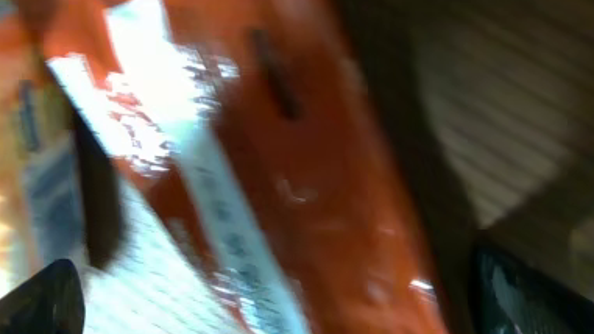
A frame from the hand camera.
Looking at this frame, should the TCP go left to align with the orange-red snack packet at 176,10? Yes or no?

yes

